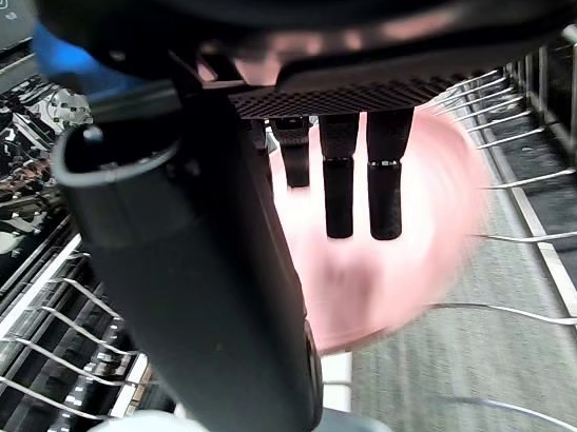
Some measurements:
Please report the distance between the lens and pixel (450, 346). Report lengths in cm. 20.3 centimeters
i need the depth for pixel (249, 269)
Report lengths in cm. 7.1 centimeters
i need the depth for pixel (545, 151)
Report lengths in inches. 9.9 inches
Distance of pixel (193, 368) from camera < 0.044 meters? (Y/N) N
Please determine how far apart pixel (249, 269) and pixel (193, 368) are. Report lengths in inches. 1.2 inches
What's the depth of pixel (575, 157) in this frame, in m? 0.220 meters
